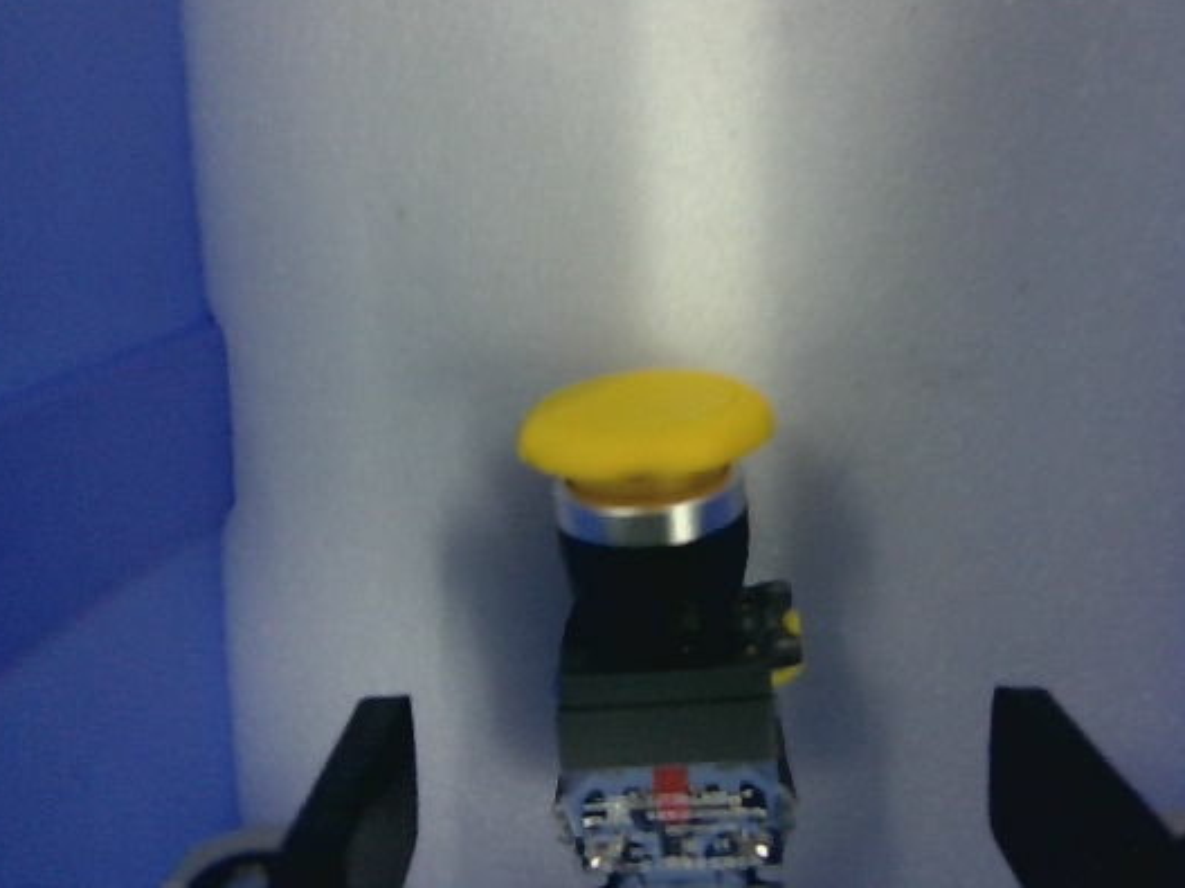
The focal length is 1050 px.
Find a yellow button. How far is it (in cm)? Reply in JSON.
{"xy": [639, 437], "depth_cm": 14.9}
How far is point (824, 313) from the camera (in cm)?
17.5
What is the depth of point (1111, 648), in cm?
18.2
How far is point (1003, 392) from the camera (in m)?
0.175
